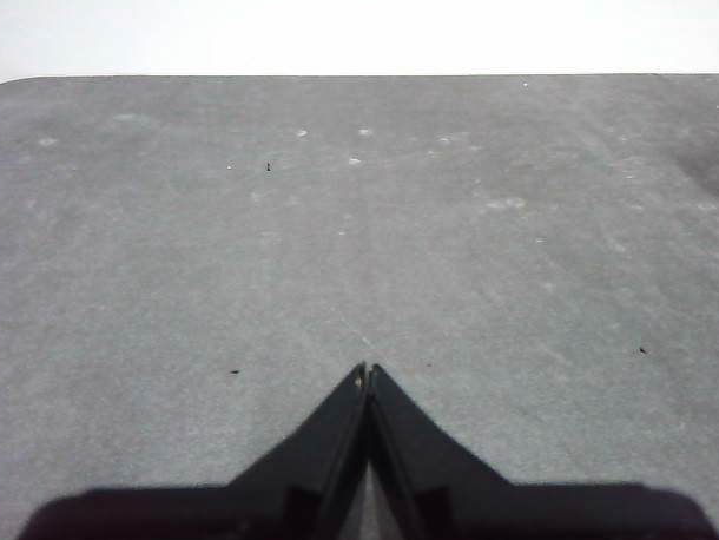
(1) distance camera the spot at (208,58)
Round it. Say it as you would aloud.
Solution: sixty-nine centimetres
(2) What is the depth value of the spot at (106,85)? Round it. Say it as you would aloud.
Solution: sixty-five centimetres
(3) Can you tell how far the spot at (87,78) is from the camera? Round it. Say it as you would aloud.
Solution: sixty-eight centimetres
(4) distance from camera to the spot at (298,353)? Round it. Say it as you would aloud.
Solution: twenty-nine centimetres
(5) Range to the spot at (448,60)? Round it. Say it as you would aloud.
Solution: seventy-one centimetres
